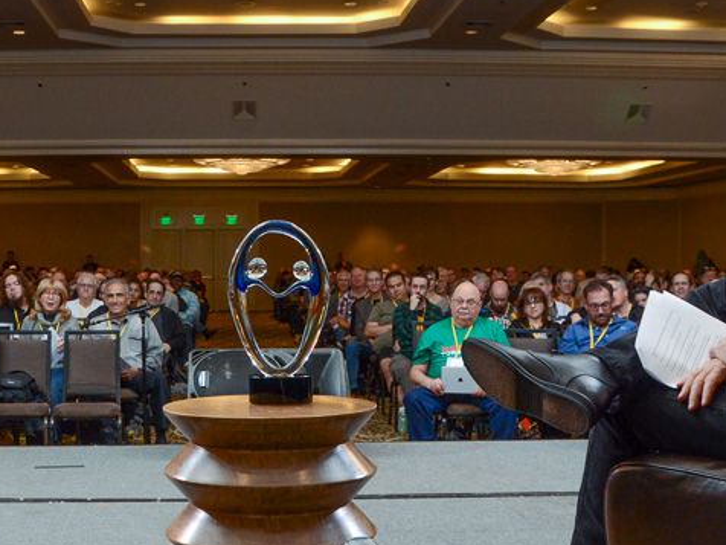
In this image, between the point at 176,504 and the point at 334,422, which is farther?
the point at 176,504

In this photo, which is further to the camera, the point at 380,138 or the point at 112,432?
the point at 380,138

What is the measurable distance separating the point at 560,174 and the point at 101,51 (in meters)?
10.2

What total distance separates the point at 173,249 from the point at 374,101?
863cm

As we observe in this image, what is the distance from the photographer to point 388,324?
892 cm

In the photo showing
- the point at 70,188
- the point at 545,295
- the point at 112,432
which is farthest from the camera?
the point at 70,188

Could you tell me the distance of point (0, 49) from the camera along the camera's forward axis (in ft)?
40.8

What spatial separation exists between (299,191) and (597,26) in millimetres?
9222

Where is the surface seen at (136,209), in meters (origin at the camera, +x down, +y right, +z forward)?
(-1.19, -4.30, 21.14)

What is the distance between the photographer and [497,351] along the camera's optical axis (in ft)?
6.98

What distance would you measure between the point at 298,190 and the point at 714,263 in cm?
752

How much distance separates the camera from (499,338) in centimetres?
585

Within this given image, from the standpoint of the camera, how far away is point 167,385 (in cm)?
676

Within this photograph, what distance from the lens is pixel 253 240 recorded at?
6.99 feet

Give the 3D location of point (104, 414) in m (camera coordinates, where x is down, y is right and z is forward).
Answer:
(0.74, -1.34, 5.75)

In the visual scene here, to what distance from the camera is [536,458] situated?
445 cm

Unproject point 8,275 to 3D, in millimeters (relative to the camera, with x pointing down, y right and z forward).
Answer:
(22, -2776, 8630)

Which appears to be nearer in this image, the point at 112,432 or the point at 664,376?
the point at 664,376

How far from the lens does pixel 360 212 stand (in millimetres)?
21661

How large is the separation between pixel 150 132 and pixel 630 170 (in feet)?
30.6

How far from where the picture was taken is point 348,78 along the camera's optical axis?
13252 mm

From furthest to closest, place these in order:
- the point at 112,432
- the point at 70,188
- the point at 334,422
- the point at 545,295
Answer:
the point at 70,188, the point at 545,295, the point at 112,432, the point at 334,422

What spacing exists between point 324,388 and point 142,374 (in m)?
3.24
